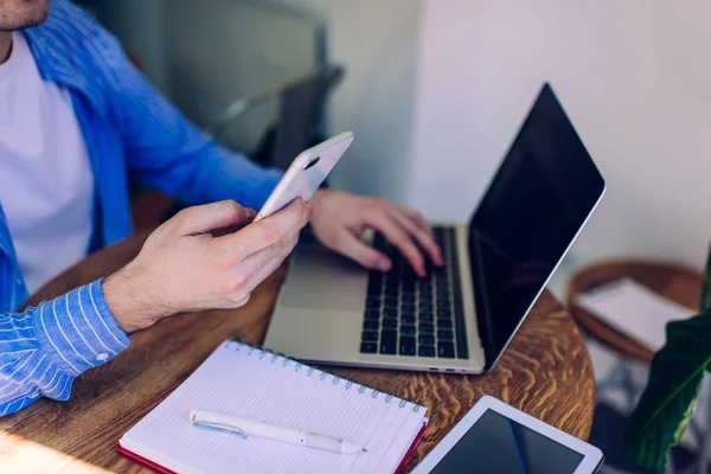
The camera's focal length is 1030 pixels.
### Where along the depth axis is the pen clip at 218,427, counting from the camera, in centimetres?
The camera is 79.7 cm from the pen clip at 218,427.

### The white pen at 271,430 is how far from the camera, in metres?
Roughly 0.789 m.

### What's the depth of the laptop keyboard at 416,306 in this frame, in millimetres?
It's roughly 980 mm from the lens.

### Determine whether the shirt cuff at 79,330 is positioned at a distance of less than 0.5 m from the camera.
Nope

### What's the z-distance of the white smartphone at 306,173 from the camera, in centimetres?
Depth: 79.7 cm.

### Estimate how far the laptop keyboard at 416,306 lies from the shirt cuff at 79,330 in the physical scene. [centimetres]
About 31.9 cm, straight-line.

